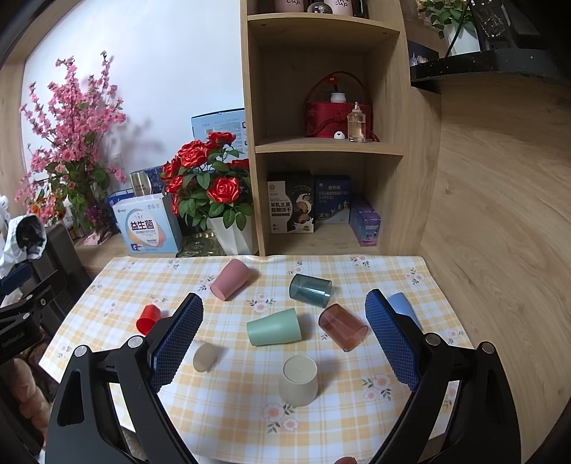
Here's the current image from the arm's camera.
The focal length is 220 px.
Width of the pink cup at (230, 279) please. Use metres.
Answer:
Approx. 0.062 metres.
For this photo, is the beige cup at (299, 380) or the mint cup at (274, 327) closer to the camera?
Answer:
The beige cup.
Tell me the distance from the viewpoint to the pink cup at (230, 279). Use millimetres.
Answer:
Approx. 551 millimetres.
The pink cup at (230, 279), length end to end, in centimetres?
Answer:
Approx. 11.5 centimetres.
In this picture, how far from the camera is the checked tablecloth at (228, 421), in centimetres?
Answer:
Approx. 27.9 centimetres.
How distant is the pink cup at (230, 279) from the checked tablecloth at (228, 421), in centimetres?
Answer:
Approx. 34.9 centimetres.
